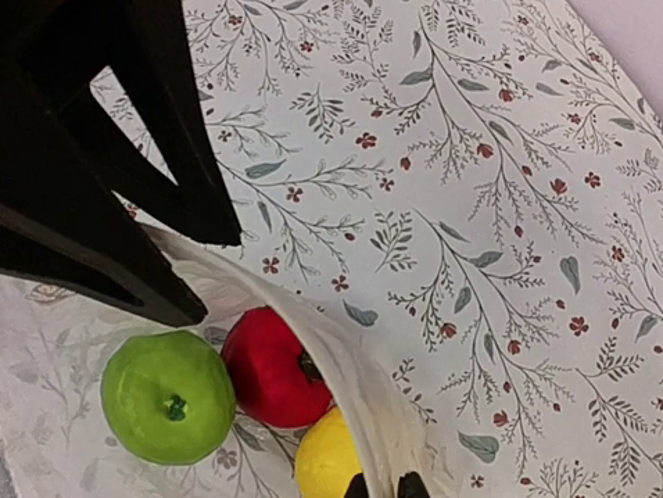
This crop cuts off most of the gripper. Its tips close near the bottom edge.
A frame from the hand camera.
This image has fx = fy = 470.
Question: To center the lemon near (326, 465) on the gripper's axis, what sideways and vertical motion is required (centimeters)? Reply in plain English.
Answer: The sideways and vertical offset from the gripper's axis to the lemon near (326, 465) is 2.9 cm left and 11.8 cm down.

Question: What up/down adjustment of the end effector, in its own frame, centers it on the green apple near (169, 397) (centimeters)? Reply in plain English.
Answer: The up/down move of the end effector in its own frame that lines it up with the green apple near (169, 397) is 7.6 cm down.

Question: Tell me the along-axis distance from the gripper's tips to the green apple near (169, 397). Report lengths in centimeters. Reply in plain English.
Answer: Measured along the approach axis, the fingertips are short of the green apple near (169, 397) by 10.4 cm.

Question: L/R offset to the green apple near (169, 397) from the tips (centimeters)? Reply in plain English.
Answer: Compared with the fingertips, the green apple near (169, 397) sits off to the side by 10.9 cm left.

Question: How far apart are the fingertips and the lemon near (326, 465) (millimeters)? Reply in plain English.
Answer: The gap between the jaw tips and the lemon near (326, 465) is about 158 mm.

